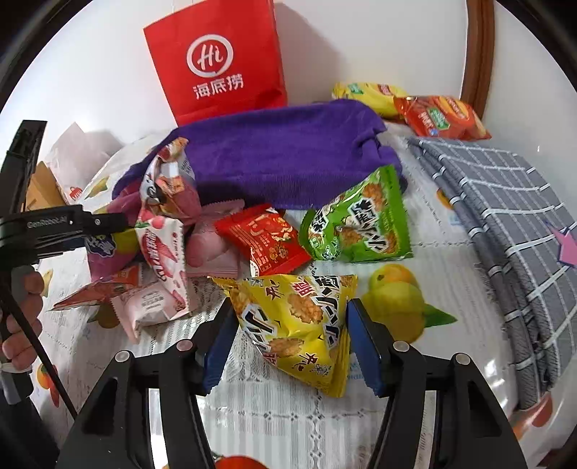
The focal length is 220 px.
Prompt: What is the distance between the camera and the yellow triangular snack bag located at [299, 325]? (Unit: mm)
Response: roughly 90 mm

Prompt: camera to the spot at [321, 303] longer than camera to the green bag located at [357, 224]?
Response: no

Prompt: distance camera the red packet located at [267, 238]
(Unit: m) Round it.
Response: roughly 0.16 m

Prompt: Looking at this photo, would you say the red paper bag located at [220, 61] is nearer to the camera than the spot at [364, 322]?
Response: no

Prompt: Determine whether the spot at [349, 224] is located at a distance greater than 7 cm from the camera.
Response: yes

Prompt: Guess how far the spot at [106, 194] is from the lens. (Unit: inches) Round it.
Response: roughly 12 in

